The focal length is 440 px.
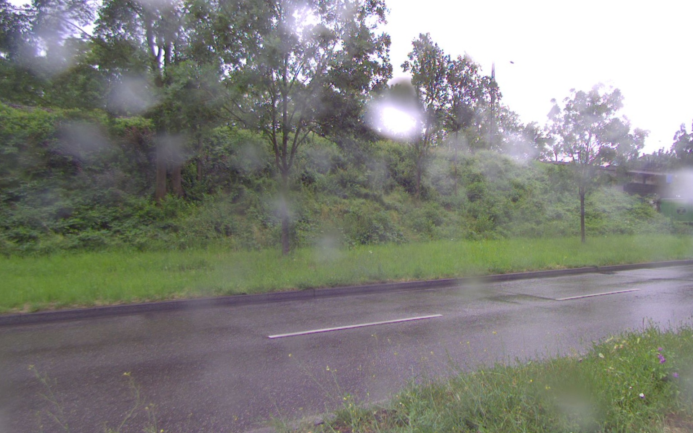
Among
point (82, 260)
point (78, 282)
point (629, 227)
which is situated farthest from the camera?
point (629, 227)

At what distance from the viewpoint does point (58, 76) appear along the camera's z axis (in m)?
15.5

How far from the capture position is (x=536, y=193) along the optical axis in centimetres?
2741

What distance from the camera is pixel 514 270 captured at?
12.6 meters

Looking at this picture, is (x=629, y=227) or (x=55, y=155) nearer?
(x=55, y=155)

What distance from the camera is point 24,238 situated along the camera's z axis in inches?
550

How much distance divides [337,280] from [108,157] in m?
13.2

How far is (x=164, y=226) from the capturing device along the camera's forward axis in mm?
16029

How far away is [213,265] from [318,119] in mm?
5436

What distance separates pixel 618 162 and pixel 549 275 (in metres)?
11.3

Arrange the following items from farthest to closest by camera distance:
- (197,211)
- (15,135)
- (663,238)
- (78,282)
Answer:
(663,238), (15,135), (197,211), (78,282)

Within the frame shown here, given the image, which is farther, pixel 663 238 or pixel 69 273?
pixel 663 238

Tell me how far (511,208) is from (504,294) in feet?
46.6

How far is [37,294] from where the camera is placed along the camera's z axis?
8194mm

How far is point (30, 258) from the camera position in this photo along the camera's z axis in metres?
12.0

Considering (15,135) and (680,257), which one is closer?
(680,257)

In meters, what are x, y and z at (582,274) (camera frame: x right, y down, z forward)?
(7.86, 1.86, 14.22)

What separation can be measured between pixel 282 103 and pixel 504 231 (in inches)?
509

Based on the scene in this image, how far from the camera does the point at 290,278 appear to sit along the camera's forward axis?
32.8 feet

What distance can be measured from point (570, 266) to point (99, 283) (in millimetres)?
12708

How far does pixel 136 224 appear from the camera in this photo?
15.3 meters

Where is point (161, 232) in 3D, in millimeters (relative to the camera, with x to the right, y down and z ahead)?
(-6203, 497, 15479)

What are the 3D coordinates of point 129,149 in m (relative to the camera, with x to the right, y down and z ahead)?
(-9.25, -2.78, 19.72)
